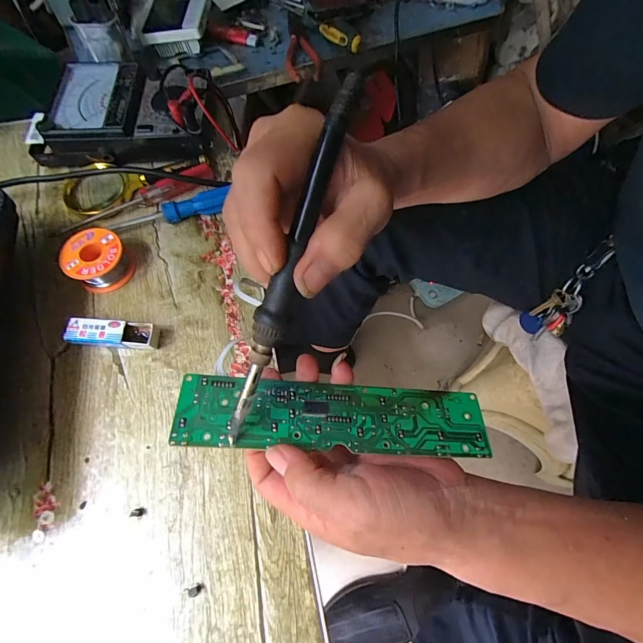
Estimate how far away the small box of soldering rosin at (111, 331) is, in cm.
30.9
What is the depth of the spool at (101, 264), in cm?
33.3
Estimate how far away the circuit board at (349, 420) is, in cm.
23.5
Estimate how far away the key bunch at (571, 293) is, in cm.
42.4
